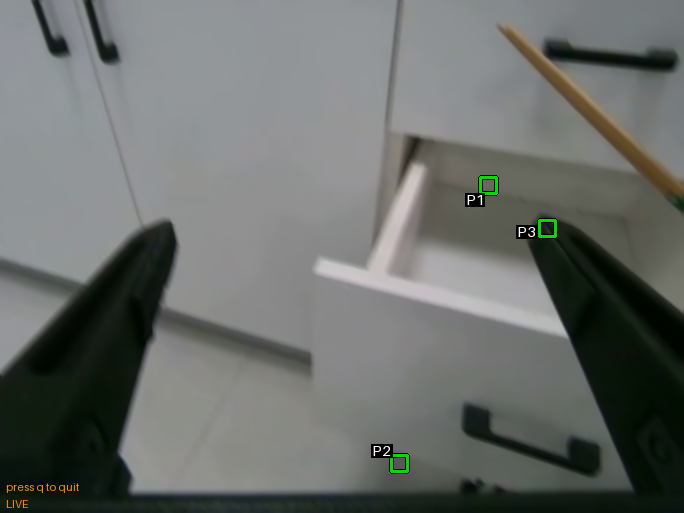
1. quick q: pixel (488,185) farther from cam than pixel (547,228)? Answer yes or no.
yes
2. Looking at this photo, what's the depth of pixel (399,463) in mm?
I'd say 729 millimetres.
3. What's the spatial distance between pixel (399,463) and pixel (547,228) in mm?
I'd say 688 millimetres.
